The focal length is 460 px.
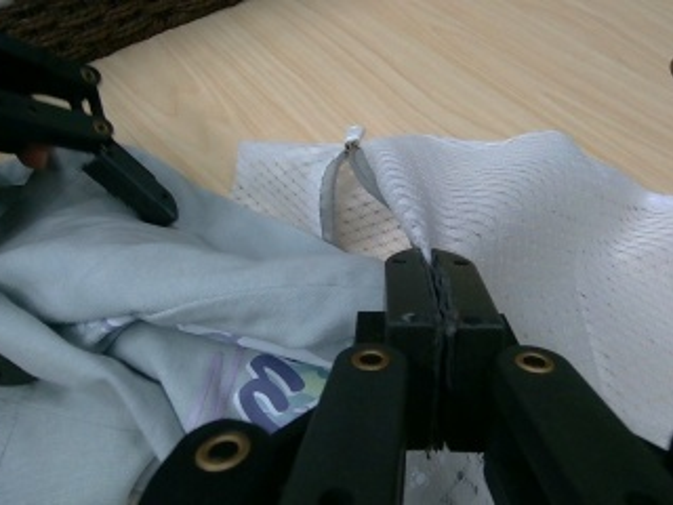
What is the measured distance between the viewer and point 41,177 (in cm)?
21.9

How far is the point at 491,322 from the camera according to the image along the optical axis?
75 millimetres

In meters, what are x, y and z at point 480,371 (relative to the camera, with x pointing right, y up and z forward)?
(0.024, -0.020, 0.075)

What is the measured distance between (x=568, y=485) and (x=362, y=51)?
0.313 m

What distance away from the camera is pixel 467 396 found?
0.076 m

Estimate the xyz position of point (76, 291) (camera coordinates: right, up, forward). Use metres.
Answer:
(-0.095, -0.014, 0.178)

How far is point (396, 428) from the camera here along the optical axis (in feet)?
0.186

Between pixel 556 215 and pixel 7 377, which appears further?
pixel 556 215

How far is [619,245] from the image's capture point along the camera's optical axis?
212mm

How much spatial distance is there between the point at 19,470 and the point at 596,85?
355mm

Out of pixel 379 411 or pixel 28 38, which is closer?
pixel 379 411

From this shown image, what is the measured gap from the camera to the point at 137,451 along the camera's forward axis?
0.186 m

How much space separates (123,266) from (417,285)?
0.413 ft

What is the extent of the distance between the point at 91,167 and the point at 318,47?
0.603 feet

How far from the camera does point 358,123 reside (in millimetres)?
278

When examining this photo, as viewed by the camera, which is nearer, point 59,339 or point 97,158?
point 59,339

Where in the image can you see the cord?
[329, 196]

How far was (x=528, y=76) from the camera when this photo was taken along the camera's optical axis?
287mm
